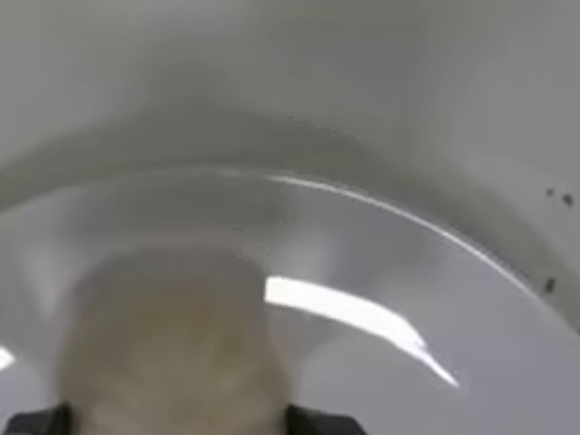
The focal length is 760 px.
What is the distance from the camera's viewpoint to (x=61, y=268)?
0.222m

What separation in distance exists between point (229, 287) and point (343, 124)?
7.0 centimetres

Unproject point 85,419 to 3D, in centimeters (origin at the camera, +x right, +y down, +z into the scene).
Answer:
(-6.4, 6.4, 23.0)

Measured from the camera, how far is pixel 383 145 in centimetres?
27.1

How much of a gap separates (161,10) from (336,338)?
122 millimetres

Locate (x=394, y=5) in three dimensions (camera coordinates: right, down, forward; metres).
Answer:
(0.034, -0.072, 0.273)

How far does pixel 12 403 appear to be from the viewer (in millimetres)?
226

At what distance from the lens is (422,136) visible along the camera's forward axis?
0.275 meters

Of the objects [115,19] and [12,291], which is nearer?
[12,291]

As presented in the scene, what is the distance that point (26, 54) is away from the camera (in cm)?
24.0

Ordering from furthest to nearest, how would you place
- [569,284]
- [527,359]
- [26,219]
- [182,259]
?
[569,284], [527,359], [182,259], [26,219]

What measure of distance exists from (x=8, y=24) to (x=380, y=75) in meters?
0.126

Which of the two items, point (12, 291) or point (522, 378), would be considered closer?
point (12, 291)

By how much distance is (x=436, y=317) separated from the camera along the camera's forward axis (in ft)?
0.841

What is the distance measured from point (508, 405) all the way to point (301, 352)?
0.231 ft

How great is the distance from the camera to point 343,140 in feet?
0.877

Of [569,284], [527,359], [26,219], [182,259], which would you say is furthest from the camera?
[569,284]

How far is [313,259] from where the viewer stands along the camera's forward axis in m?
0.245

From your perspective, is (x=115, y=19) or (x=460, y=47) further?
(x=460, y=47)

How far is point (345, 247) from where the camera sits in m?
0.245

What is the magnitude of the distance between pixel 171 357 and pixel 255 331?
2.9 centimetres

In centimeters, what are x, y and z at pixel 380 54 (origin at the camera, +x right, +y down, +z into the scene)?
(2.9, -5.5, 27.1)

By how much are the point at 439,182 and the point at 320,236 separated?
55 millimetres
